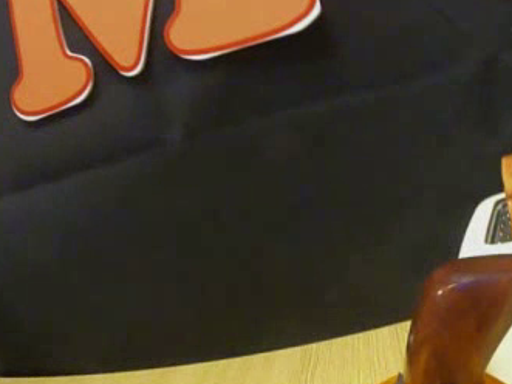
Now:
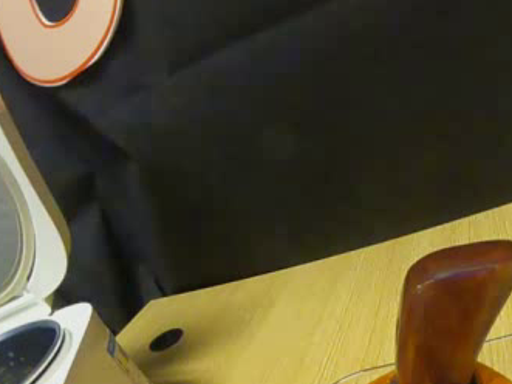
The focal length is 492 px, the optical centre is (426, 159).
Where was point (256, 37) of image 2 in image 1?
[29, 190]
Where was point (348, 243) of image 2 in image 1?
[117, 368]
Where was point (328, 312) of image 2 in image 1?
out of view
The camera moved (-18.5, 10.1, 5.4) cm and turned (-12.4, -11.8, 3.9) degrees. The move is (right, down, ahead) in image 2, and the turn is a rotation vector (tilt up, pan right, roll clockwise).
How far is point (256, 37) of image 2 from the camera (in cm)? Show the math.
In image 1: (29, 190)
Lens distortion: too large to triangulate
Estimated depth: about 45.0 cm
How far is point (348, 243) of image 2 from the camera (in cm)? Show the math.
In image 1: (117, 368)
Lens distortion: too large to triangulate
Estimated depth: about 58.7 cm
